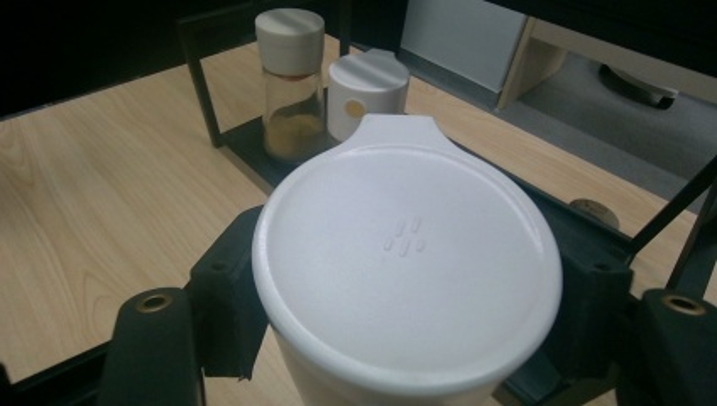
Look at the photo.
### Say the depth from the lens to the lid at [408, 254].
about 7.6 centimeters

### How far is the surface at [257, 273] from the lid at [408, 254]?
about 3.0 centimeters

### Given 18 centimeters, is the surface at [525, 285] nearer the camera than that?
yes

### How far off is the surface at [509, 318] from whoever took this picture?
about 6.8 centimeters

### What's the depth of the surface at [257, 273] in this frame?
about 7.2 centimeters

